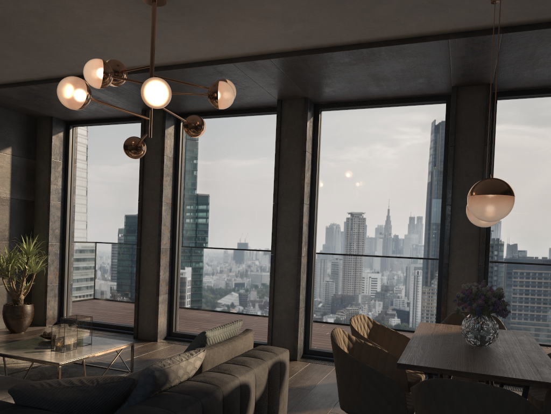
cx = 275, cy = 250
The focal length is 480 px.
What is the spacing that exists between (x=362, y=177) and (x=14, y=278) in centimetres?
471

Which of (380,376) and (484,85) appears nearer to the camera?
(380,376)

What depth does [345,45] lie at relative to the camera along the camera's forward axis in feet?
13.3

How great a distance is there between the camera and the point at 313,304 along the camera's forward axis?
18.7ft

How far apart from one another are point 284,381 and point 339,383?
0.68 meters

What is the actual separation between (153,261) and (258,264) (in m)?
1.40

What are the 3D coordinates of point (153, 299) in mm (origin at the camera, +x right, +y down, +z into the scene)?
(-1600, 644, 6210)

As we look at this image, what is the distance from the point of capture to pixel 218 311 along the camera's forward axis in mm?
6161

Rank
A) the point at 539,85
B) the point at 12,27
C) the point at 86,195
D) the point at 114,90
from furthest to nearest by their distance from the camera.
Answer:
the point at 86,195
the point at 114,90
the point at 539,85
the point at 12,27

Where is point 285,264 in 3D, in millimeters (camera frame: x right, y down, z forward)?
(122, 160, 5535)

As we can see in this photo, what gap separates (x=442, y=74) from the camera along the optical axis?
452cm

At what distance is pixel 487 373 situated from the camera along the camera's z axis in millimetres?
2277

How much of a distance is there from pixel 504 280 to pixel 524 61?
2120mm

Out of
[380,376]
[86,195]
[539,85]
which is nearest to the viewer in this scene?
[380,376]

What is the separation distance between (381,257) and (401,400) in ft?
9.68

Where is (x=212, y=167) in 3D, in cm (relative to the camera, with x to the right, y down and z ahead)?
(-82, -108, 619)

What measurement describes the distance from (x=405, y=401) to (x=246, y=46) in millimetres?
3205

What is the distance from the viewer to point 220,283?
20.2ft

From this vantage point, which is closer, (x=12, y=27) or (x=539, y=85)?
(x=12, y=27)

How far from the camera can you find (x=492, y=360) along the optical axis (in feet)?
8.37

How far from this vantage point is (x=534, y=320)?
4.84 meters

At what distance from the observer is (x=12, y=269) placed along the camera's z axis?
252 inches

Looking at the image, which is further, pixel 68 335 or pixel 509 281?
pixel 509 281
